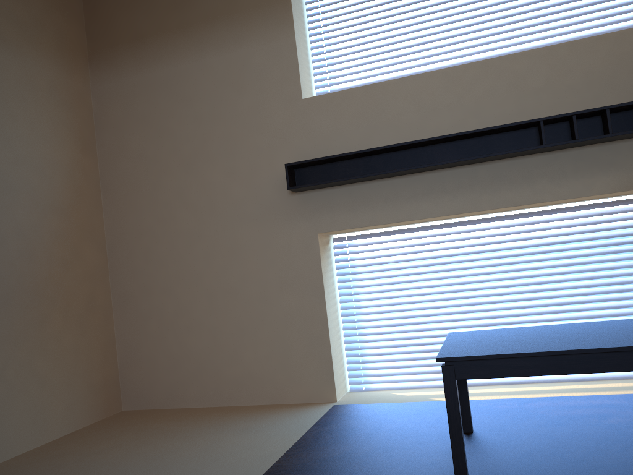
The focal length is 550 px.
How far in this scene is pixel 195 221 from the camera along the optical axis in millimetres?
4904

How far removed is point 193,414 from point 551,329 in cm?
298

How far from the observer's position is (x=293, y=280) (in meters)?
4.62

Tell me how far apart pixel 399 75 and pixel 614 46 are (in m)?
1.63

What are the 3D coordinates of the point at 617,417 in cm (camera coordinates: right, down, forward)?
(181, 100, 330)

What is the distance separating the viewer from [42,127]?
15.1ft

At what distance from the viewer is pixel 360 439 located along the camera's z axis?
3446 mm

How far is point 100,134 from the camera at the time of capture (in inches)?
205

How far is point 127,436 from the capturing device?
13.7 ft

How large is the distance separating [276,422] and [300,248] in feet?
4.62

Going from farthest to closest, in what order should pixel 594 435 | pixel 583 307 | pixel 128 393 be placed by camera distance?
pixel 128 393
pixel 583 307
pixel 594 435

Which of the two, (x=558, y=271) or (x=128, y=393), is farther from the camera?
(x=128, y=393)

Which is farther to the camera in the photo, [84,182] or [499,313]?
[84,182]

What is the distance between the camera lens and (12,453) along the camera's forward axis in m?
3.94

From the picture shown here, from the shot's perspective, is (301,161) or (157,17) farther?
(157,17)

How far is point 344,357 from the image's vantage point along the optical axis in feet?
16.0

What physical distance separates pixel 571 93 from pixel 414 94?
3.73 feet

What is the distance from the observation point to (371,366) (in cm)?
478

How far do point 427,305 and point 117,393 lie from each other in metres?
2.95

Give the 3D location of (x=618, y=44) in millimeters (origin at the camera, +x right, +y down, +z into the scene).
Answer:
(2146, -1471, 3895)

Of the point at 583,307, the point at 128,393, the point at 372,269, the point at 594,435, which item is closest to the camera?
the point at 594,435

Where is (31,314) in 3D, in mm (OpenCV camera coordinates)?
(-2211, 485, 4256)

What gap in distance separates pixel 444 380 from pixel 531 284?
211 cm
